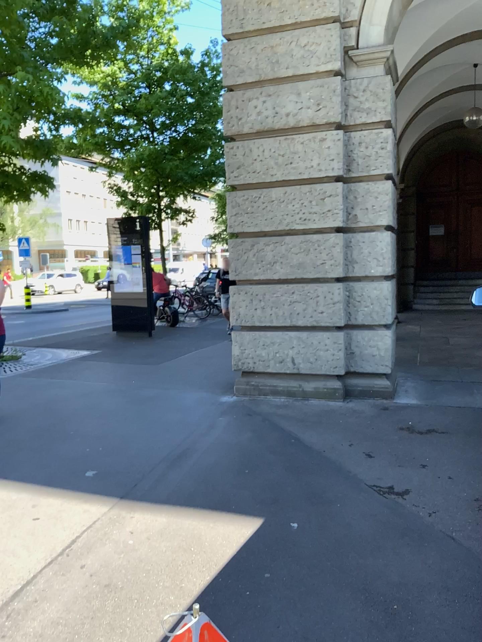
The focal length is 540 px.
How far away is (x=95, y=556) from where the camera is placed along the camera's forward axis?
267cm

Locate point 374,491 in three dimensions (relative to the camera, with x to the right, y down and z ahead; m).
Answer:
(0.84, 1.10, 3.44)

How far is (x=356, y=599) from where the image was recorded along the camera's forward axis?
2.33m

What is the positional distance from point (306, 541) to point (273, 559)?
25cm

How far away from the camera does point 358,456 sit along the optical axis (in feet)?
13.3

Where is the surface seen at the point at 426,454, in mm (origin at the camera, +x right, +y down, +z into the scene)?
(1395, 1019, 4062)

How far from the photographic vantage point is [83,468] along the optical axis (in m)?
3.87

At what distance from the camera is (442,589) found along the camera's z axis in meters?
2.41

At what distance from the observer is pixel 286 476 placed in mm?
3695

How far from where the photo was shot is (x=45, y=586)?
2.40m

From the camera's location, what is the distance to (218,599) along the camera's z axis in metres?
2.33

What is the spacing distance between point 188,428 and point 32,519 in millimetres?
1837

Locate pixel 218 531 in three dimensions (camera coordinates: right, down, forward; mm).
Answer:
(-128, 1154, 2920)

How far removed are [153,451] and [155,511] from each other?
106 cm

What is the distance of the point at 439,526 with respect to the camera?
297 cm
